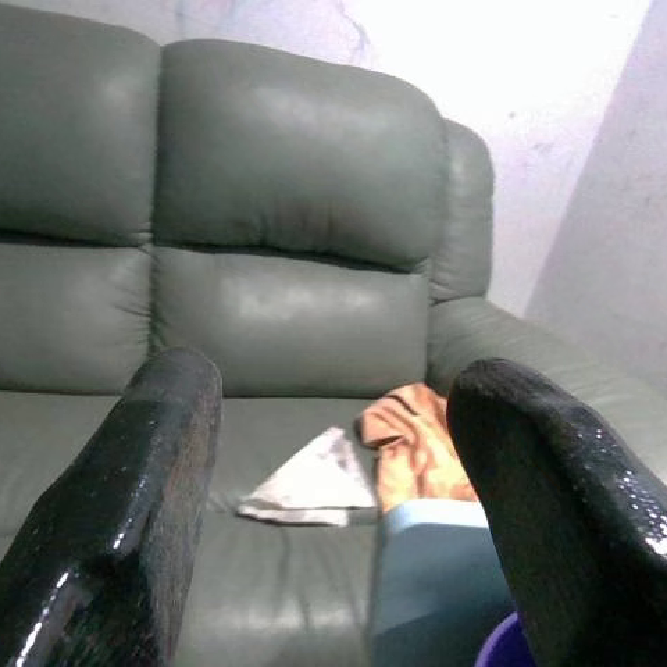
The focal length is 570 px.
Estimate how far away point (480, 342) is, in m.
1.020
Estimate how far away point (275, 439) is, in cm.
86.1
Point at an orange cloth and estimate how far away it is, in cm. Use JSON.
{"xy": [412, 445], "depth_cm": 86.2}
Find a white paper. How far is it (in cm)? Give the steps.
Position in the image: (307, 484)
Opposite edges: (284, 463), (327, 525)
Apparent size = √((327 - 284)² + (525 - 463)²) = 75 px
Actual size ≈ 10.8 cm
Depth = focal length · actual size / apparent size = 570 · 10.8 / 75 = 82.1 cm
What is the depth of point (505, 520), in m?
0.085
